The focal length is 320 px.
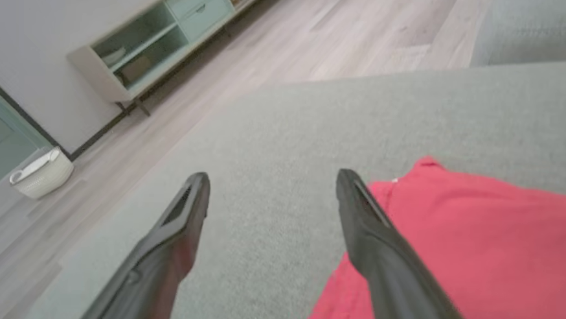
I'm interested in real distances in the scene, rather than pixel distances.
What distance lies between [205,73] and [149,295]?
210.3 centimetres

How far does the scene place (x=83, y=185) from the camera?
160.7 centimetres

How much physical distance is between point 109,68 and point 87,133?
0.49 m

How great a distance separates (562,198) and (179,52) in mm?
2160

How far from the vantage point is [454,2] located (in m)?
1.24

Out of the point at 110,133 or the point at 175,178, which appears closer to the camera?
the point at 175,178

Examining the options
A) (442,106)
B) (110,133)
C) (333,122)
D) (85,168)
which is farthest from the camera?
(110,133)

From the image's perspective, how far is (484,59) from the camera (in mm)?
435

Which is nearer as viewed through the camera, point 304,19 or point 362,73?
point 362,73

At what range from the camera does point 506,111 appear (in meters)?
0.24

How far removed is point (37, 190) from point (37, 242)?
1.524 ft

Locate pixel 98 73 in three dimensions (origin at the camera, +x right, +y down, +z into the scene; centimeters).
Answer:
(-105.6, -49.1, 176.3)

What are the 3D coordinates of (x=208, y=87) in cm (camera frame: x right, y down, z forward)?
(-42.4, -41.0, 180.5)

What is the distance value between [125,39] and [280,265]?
2.20m

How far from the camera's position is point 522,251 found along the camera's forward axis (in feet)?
0.44

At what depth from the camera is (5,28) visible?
1603 mm

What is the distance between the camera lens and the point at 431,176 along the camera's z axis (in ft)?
0.62

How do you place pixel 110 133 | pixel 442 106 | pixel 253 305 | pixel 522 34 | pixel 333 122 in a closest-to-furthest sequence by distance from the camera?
pixel 253 305, pixel 442 106, pixel 333 122, pixel 522 34, pixel 110 133

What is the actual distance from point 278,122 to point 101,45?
1.96 metres

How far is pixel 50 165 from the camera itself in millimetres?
1697

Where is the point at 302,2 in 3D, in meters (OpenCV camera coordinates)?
(0.137, -1.091, 2.217)

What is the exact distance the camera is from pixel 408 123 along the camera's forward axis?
279 mm
